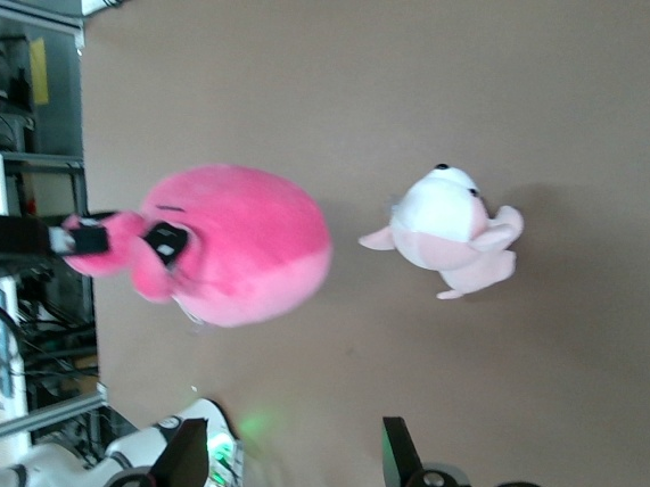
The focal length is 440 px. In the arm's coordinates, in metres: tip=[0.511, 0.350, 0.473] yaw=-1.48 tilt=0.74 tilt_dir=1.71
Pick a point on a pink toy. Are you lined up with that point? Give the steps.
Pink toy: pixel (442, 230)
Where the gripper would land if lowered vertically: (580, 279)
Offset right in the picture ≈ -0.098 m
Offset up in the picture ≈ 0.061 m
Picture right, in the arm's axes = (cos(yaw), sin(yaw)) = (cos(-1.48), sin(-1.48)) = (0.091, -0.996)
Picture up, in the arm's axes = (-sin(yaw), cos(yaw)) = (0.996, 0.091)
Move = offset right · picture right + offset up · picture up = -0.098 · (0.091, -0.996) + 0.061 · (0.996, 0.091) = (0.052, 0.103) m
New position = tip + move = (0.511, 0.350) + (0.052, 0.103) = (0.563, 0.453) m
Distance to move = √(0.052² + 0.103²) = 0.115 m
Lined up (within 0.02 m)? 0.115 ≥ 0.02, so no
